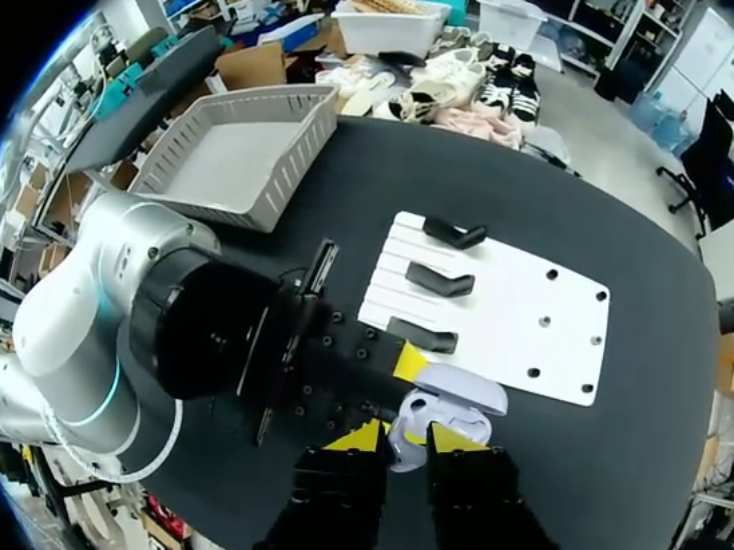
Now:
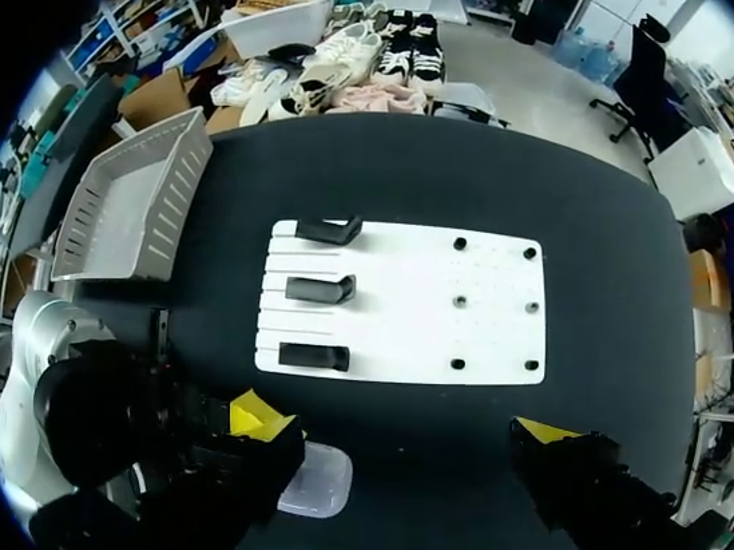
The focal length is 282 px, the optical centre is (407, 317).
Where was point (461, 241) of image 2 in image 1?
[554, 273]
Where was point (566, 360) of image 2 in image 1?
[612, 392]
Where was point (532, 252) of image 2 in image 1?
[603, 295]
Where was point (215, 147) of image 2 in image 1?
[338, 127]
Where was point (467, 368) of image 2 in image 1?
[539, 378]
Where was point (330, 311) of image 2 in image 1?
[438, 301]
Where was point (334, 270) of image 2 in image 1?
[447, 268]
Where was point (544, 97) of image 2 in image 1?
[616, 155]
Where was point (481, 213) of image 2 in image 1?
[567, 251]
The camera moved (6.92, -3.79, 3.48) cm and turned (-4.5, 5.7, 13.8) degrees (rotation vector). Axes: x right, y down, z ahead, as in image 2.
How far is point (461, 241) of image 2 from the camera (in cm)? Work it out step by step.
Same point in image 1: (554, 273)
Lens distortion: too large to triangulate
Depth by eye ≈ 27.4 cm
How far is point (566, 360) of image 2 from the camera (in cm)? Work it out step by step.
Same point in image 1: (612, 392)
Lens distortion: too large to triangulate
Depth by eye ≈ 28.4 cm
